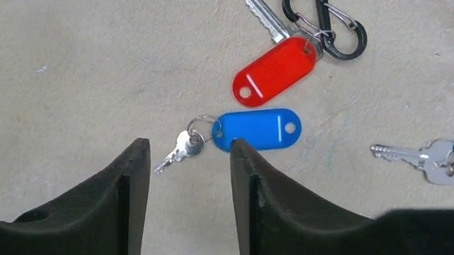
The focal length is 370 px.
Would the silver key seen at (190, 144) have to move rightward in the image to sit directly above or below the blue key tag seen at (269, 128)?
Yes

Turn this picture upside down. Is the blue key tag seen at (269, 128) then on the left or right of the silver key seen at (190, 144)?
Left

